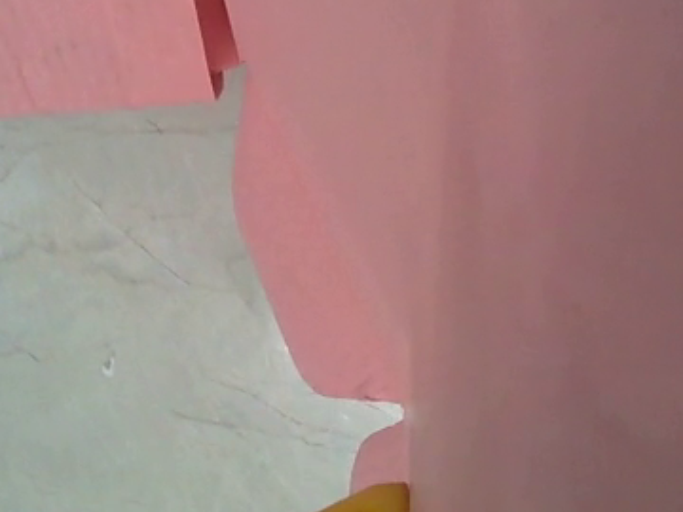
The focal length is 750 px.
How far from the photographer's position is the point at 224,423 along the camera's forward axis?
0.260 metres

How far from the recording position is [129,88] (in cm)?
20.0

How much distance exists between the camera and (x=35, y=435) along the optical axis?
314 millimetres

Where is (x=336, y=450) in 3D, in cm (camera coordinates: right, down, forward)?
(-0.1, 6.2, 23.9)

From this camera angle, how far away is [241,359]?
0.819ft

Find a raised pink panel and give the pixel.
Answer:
[663,262]

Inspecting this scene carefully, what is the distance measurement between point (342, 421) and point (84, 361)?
0.362 feet

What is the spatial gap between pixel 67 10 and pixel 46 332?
5.76 inches

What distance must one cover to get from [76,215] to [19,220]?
3.0 centimetres

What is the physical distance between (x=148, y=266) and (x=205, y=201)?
0.117 feet

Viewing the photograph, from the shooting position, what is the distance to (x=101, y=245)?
0.269 m

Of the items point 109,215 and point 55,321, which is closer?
point 109,215

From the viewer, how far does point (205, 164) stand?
0.238 m

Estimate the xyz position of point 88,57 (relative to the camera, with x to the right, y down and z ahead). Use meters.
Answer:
(-0.064, -0.051, 0.195)

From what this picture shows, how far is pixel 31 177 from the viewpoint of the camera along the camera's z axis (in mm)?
279

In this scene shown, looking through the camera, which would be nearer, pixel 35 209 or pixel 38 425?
pixel 35 209

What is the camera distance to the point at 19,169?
0.922 feet

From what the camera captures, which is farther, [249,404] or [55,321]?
[55,321]
